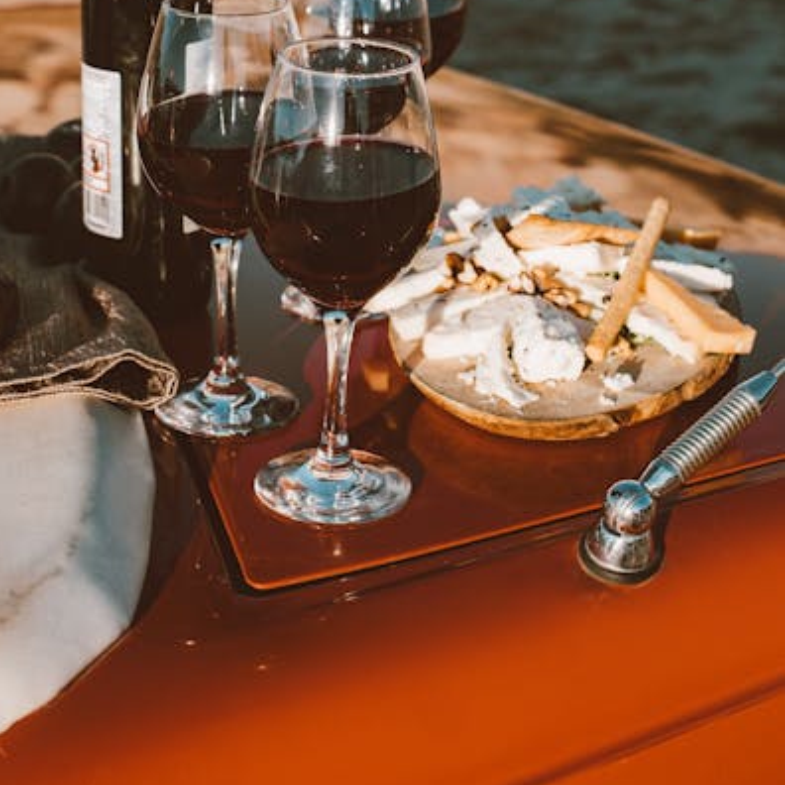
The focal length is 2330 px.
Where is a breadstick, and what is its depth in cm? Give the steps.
Position in the image: (627, 282)
Edge pixels: (593, 361), (665, 199)
Apparent size = √((665 - 593)² + (361 - 199)²) = 177 px
Real size ≈ 8.8 cm
Distance = focal length × real size / apparent size = 2330 × 8.8 / 177 = 115.8 cm
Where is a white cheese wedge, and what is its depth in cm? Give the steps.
Position in the image: (696, 316)
Edge pixels: (645, 282), (750, 349)
Apparent size = √((750 - 645)² + (349 - 282)²) = 125 px
Real size ≈ 6.3 cm
Distance = focal length × real size / apparent size = 2330 × 6.3 / 125 = 117.4 cm
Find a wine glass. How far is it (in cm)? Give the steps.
Position in the image: (341, 236)
Edge pixels: (330, 522), (349, 38)
Apparent size = √((349 - 330)² + (522 - 38)²) = 484 px
Real size ≈ 22.0 cm
Distance = focal length × real size / apparent size = 2330 × 22.0 / 484 = 105.9 cm
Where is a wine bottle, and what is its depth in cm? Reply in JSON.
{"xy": [117, 66], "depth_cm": 123.9}
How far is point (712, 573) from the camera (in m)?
1.06
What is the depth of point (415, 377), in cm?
115.7
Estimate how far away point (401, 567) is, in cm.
104.6
